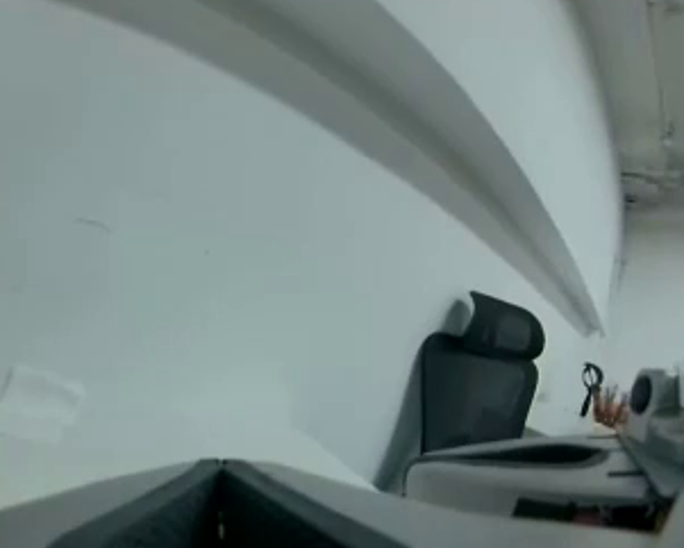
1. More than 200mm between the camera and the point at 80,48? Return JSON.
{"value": true}
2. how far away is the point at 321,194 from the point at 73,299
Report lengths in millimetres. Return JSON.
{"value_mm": 471}
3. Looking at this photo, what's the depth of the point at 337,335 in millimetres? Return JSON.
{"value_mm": 740}
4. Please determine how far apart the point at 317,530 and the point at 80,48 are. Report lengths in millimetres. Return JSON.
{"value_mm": 564}
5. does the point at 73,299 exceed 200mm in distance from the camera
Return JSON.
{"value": true}
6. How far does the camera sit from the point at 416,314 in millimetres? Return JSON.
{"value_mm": 950}
